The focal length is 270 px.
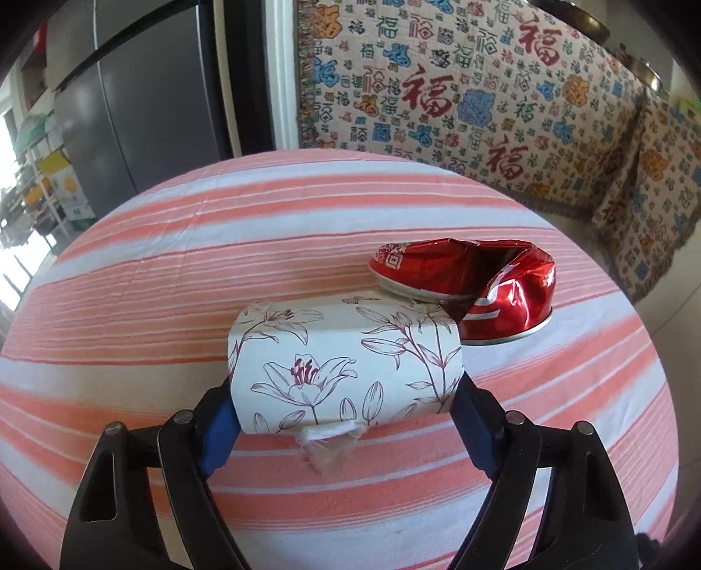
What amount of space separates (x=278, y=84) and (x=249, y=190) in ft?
1.558

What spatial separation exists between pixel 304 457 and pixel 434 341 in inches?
2.89

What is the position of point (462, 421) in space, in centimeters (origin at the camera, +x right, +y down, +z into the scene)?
(4.3, 4.9, 8.5)

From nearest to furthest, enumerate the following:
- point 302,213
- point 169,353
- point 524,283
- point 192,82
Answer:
point 524,283 → point 169,353 → point 302,213 → point 192,82

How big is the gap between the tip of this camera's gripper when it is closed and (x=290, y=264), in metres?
0.072

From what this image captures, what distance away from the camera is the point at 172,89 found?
0.473 metres

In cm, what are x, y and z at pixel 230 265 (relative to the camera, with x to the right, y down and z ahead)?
(-7.6, -1.5, 16.4)

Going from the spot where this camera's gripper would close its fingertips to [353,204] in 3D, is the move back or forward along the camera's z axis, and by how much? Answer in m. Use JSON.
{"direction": "forward", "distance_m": 0.076}

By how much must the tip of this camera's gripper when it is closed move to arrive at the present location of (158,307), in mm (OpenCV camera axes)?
(-120, -23, 11)

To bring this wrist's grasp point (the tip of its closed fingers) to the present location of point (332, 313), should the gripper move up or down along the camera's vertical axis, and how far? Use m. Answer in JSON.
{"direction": "up", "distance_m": 0.026}

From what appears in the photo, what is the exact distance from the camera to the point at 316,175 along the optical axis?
0.235 m

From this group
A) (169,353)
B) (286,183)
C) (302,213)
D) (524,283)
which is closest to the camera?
(524,283)

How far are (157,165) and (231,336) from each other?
955mm

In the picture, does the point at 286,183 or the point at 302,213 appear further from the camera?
the point at 286,183

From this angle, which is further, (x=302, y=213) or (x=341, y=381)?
(x=302, y=213)

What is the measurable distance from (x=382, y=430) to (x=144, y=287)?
174 mm

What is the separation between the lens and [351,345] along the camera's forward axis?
9.0 cm

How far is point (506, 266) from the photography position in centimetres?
8.4

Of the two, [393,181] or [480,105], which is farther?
[480,105]

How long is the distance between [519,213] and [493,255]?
182 mm

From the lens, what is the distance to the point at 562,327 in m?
0.141

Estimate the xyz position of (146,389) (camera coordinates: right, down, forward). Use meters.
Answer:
(-0.109, 0.054, 0.109)

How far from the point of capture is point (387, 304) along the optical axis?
0.343 ft

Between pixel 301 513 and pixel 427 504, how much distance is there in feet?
0.176

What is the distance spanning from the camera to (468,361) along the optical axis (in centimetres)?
12.9

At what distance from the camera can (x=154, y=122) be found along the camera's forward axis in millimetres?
554

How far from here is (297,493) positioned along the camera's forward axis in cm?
8.9
